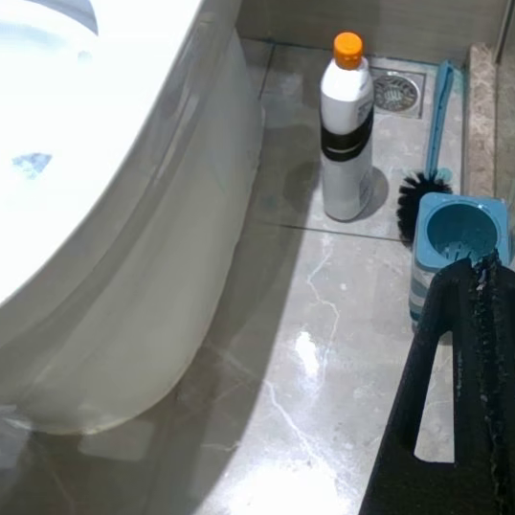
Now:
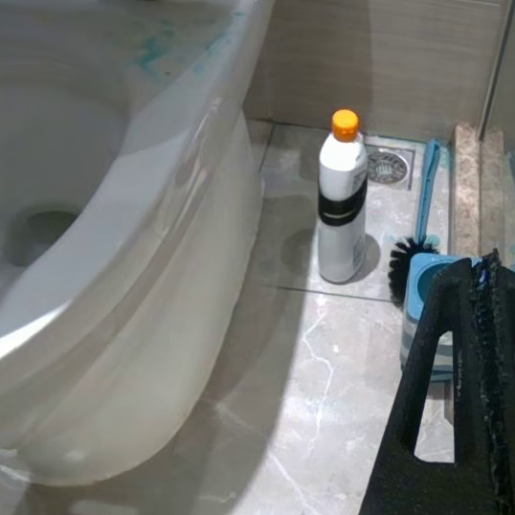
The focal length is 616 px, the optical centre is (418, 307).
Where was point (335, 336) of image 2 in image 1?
[341, 278]
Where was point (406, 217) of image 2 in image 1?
[416, 149]
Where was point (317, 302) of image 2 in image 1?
[322, 241]
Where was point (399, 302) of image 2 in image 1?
[408, 242]
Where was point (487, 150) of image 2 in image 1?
[504, 74]
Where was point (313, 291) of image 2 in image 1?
[318, 230]
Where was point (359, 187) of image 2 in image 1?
[364, 118]
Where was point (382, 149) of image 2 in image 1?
[391, 73]
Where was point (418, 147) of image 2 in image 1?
[430, 70]
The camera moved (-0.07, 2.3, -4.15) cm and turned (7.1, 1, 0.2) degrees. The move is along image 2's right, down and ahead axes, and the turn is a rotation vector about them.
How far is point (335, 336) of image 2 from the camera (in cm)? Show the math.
Match in image 1: (341, 278)
Lens distortion: small
Without the rotation = (341, 278) rotated by (-7.1, -1, -0.2) degrees = (330, 355)
Disparity in y = 355 - 336 = 19 px
Pixels from centre = 355 - 307 = 48 px
Depth = (focal length × move down - pixels from centre × move ahead) / disparity = (616 × 2.3 - 48 × (-4.15)) / 19 = (1416.8 - (-199.2)) / 19 = 1616 / 19 = 85.1 cm
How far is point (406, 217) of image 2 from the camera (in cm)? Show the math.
Match in image 1: (416, 149)
Lens distortion: small
Without the rotation = (416, 149) rotated by (-7.1, -1, -0.2) degrees = (405, 228)
Disparity in y = 228 - 217 = 11 px
Pixels from centre = 228 - 307 = -79 px
Depth = (focal length × move down - pixels from centre × move ahead) / disparity = (616 × 2.3 - (-79) × (-4.15)) / 11 = (1416.8 - 327.85) / 11 = 1088.95 / 11 = 99.0 cm
